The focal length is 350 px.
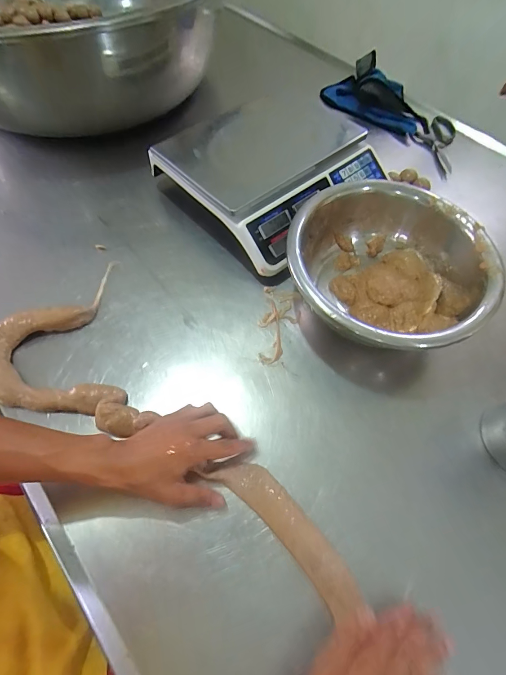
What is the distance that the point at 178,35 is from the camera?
66.6 centimetres

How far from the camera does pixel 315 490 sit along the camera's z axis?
0.438m

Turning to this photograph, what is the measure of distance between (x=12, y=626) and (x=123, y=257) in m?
0.492

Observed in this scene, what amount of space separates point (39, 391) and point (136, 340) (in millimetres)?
144

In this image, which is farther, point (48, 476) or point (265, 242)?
point (265, 242)

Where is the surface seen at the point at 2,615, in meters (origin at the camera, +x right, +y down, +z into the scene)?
(-0.233, 0.259, 0.325)

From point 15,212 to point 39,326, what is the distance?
0.954 ft

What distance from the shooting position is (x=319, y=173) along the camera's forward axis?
585mm

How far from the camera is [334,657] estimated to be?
30.7 centimetres

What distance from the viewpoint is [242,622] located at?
0.368 meters

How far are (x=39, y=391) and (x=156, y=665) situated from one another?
337 millimetres

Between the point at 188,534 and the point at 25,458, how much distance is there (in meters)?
0.197

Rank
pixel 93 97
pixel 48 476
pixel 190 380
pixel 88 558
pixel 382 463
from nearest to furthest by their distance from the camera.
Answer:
pixel 48 476 < pixel 88 558 < pixel 382 463 < pixel 190 380 < pixel 93 97

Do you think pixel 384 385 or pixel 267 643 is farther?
pixel 384 385

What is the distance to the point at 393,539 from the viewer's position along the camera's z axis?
1.352 ft

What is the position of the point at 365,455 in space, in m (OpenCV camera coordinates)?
(0.149, 0.156, 0.462)

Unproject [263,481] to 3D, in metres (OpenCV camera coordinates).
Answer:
(0.012, 0.173, 0.419)

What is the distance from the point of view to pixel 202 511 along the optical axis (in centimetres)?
42.0

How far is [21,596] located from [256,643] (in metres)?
0.238

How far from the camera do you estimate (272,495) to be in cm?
41.1

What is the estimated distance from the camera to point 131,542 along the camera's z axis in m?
0.402

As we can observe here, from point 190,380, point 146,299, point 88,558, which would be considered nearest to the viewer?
point 88,558

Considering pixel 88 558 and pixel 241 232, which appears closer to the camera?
pixel 88 558
